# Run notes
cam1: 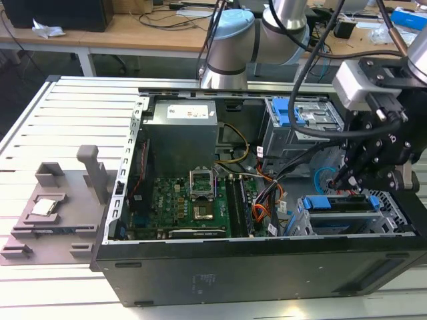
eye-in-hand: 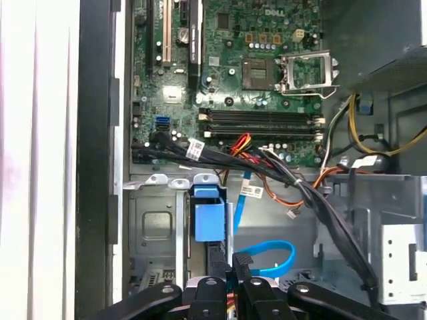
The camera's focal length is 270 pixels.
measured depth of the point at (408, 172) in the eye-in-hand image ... 334 millimeters
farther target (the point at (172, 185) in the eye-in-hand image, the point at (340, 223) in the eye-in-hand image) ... the point at (340, 223) in the eye-in-hand image
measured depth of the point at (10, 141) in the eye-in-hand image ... 321 millimeters
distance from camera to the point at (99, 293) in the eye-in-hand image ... 162 millimeters
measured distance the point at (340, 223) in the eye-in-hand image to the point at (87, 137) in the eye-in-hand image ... 233 millimeters
